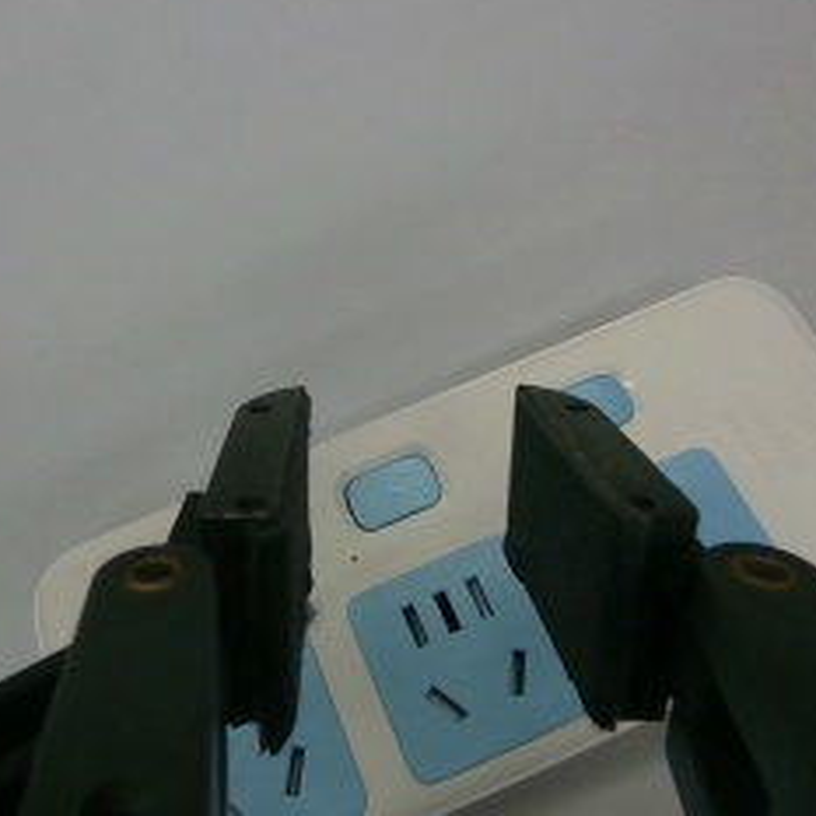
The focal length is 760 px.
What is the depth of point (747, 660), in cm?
6.1
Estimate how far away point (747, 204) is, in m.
0.207
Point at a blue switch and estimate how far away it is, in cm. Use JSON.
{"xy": [390, 492], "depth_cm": 15.0}
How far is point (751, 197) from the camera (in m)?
0.208
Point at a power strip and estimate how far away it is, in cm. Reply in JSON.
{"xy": [439, 712], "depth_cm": 13.2}
